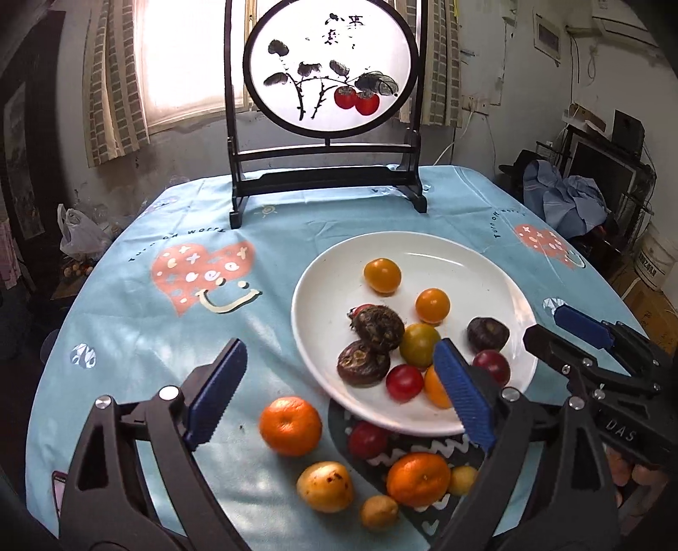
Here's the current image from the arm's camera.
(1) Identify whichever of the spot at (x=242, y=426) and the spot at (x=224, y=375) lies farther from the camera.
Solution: spot at (x=242, y=426)
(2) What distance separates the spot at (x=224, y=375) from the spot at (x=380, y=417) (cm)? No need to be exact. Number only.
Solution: 12
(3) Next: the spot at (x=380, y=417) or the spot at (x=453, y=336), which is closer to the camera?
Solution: spot at (x=380, y=417)
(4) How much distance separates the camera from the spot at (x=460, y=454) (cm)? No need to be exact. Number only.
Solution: 15
